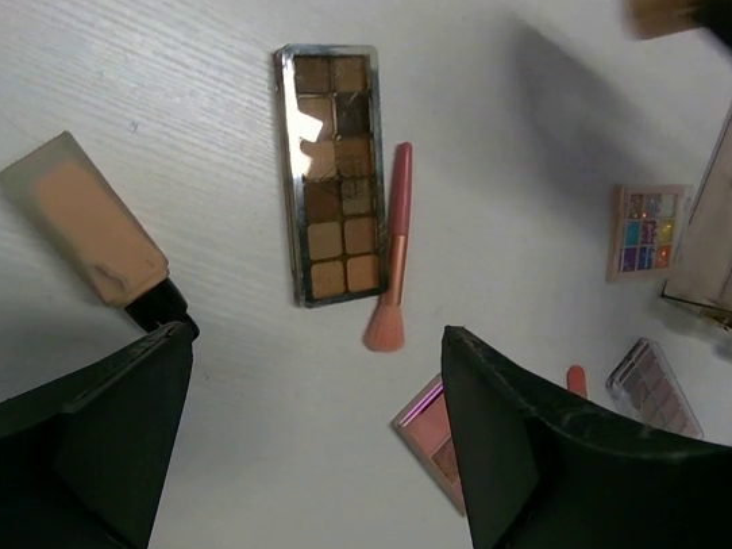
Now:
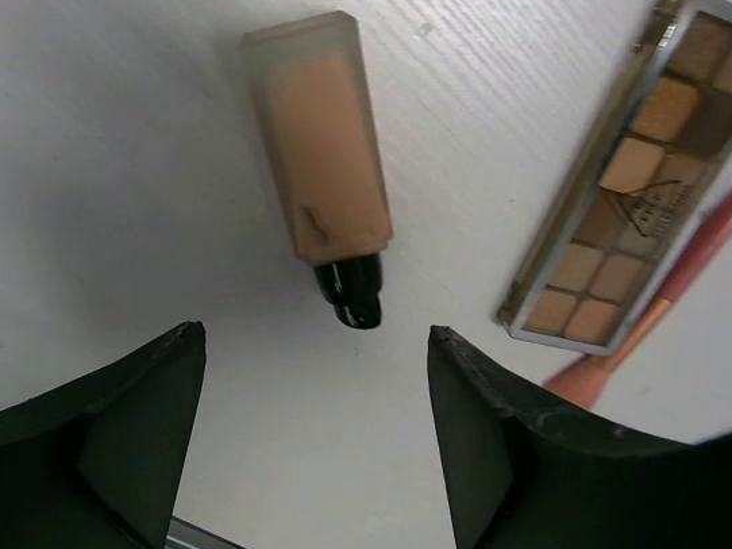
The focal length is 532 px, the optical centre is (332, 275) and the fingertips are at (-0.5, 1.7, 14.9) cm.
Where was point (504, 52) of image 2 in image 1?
[194, 121]
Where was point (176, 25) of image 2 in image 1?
out of view
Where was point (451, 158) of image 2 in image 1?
[196, 202]
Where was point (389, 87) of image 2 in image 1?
[127, 172]
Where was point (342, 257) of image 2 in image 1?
[141, 292]
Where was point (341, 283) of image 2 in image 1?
[151, 313]
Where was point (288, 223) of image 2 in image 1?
[86, 283]
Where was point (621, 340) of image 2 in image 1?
[389, 276]
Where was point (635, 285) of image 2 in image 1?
[375, 235]
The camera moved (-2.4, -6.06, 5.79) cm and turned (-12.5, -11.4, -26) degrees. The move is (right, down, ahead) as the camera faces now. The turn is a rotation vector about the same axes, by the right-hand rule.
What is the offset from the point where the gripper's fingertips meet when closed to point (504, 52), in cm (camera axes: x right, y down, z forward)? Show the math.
Same point in image 1: (194, 121)
Lens distortion: small
Corrected for the turn = (194, 121) rotated by (12.5, 11.4, 26) degrees = (406, -34)
Shift in x = 406 − 504 = -98 px
Pixels from centre = 406 − 332 = 74 px
Depth = (focal length × move right − pixels from centre × move ahead) ÷ shift = (532 × (-2.4) − 74 × 5.79) ÷ (-98) = (-1276.8 − 428.46) ÷ (-98) = -1705.26 ÷ (-98) = 17.4 cm
Right of the camera = (x − centre x) × depth ÷ focal length = (504 − 332) × 17.4 ÷ 532 = 5.6 cm
Down from the camera = (y − centre y) × depth ÷ focal length = (52 − 275) × 17.4 ÷ 532 = -7.3 cm
From the fingertips = (right, down, depth) − fingertips = (5.6, -7.3, 17.4) − (-0.5, 1.7, 14.9) = (6.1, -9.0, 2.5) cm
Is that point where the fingertips would close? no
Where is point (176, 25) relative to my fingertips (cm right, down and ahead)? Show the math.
Same point in image 1: out of view, so can't triangulate
Depth by eye ≈ 15.7 cm
Right of the camera ≈ -4.7 cm
Down from the camera ≈ -7.5 cm
From the fingertips = (right, down, depth) − fingertips = (-4.7, -7.5, 15.7) − (-0.5, 1.7, 14.9) = (-4.2, -9.2, 0.8) cm
Is that point where the fingertips would close? no
